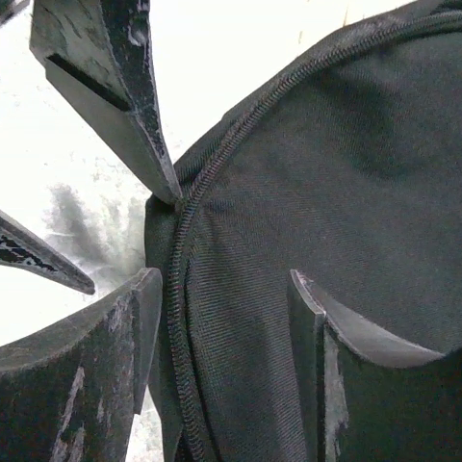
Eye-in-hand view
(1) Quick question: if the gripper goes left, does it move away from the zipper @ x=434, y=23? (yes/no)
Solution: Yes
(2) Sideways direction to move the gripper toward the bag @ x=417, y=173?
Solution: right
(3) Which way, up or down in the image, would the bag @ x=417, y=173 have to slide to end up at the zipper @ x=434, y=23?
Solution: up
